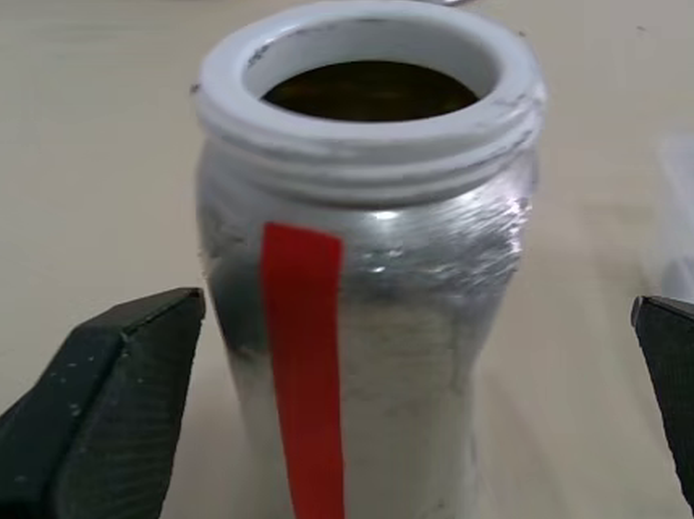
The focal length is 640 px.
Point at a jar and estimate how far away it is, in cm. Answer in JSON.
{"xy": [368, 319], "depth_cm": 7.8}
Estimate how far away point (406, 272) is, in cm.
7.5
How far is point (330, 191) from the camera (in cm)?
7.1
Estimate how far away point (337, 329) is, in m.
0.080
